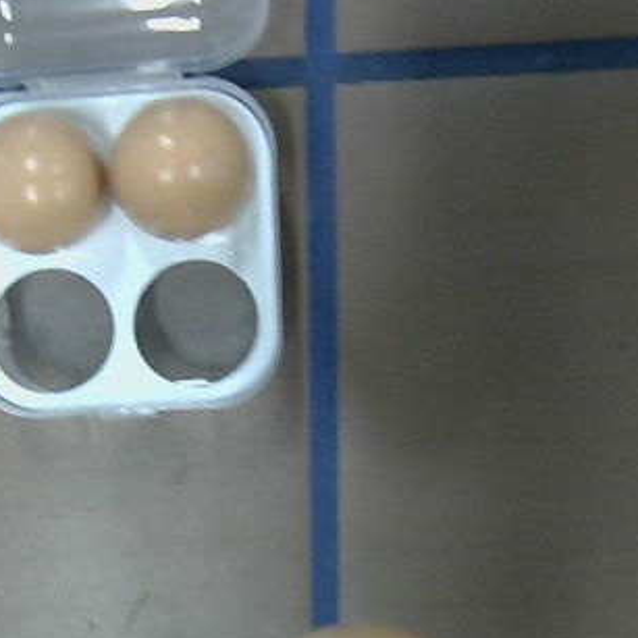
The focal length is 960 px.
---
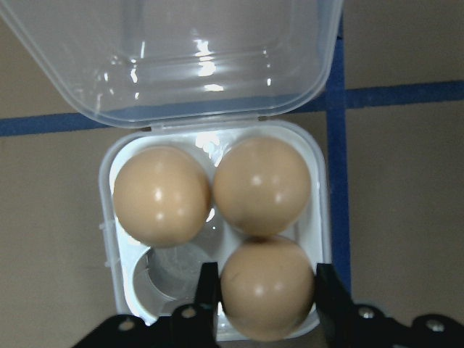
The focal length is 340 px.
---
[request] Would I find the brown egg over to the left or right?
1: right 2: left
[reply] 2: left
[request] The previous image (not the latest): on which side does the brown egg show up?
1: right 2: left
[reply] 2: left
